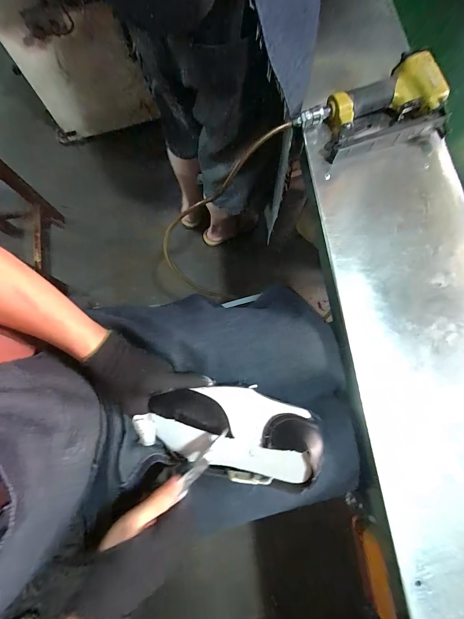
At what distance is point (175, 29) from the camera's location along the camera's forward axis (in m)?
0.507

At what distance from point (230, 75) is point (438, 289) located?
1.624ft

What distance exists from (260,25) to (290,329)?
15.79 inches

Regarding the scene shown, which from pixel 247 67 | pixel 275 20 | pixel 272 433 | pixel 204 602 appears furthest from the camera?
pixel 204 602

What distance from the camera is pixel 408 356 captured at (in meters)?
0.371

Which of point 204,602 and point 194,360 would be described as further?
point 204,602

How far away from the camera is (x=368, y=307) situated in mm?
385

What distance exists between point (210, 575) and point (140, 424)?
103.2 cm

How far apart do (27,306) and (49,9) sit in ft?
3.565

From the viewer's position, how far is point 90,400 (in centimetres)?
33.8

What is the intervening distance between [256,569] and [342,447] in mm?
976

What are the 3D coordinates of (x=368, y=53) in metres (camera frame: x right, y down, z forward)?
(0.290, -0.546, 0.593)

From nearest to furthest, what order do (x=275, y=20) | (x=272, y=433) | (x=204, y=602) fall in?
(x=272, y=433)
(x=275, y=20)
(x=204, y=602)

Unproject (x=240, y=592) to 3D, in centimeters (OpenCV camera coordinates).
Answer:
(2.8, 96.8, 95.2)

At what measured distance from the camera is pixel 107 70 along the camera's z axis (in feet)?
3.117

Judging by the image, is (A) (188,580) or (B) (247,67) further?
(A) (188,580)

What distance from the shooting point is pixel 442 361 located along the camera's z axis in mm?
367

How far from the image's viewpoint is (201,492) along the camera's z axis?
34.7 cm

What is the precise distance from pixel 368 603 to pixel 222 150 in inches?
53.30

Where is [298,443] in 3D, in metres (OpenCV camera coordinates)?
(0.072, 0.145, 0.301)

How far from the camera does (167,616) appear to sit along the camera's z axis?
3.010 feet

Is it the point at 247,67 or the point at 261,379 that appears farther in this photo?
the point at 247,67

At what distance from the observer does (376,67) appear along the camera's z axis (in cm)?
60.3
